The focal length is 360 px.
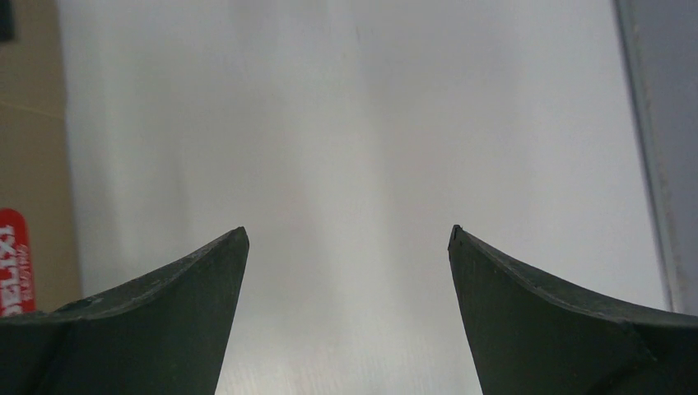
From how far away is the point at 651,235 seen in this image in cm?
29.7

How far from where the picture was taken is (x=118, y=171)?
0.891 ft

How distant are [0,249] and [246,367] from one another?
0.579 feet

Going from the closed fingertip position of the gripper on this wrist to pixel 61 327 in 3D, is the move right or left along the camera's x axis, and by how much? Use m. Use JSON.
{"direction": "left", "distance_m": 0.043}

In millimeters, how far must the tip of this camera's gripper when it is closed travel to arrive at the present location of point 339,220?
132

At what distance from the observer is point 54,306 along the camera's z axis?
236mm

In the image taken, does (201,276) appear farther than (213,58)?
No

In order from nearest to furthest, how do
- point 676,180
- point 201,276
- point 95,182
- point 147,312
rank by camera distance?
point 147,312
point 201,276
point 95,182
point 676,180

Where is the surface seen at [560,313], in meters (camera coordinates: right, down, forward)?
(0.043, 0.024, 0.072)

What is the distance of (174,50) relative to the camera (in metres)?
0.27

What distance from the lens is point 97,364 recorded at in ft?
0.20

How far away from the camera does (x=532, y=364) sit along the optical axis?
0.08 m

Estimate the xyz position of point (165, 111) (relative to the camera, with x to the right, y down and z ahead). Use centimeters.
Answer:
(-14.4, -6.7, 27.2)

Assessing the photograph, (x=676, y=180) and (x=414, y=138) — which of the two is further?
(x=676, y=180)

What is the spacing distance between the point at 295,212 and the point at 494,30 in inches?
8.55

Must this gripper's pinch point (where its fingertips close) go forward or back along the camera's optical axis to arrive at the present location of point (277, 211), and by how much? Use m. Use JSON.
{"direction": "forward", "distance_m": 0.129}

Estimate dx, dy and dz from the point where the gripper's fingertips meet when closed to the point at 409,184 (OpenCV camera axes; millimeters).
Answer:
(47, -27, 134)

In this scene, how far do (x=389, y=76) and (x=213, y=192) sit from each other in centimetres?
16.6

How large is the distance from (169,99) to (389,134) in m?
0.17

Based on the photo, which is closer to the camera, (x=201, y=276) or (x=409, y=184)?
(x=201, y=276)

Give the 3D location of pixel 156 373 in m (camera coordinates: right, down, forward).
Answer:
(-0.044, 0.040, 0.080)

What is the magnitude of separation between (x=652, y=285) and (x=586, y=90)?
0.575ft

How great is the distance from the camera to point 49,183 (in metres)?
0.24

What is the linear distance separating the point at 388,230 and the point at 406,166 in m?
0.05

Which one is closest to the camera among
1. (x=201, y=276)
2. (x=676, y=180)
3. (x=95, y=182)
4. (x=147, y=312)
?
(x=147, y=312)

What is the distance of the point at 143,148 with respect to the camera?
27.2 cm

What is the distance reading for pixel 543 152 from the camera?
290 mm
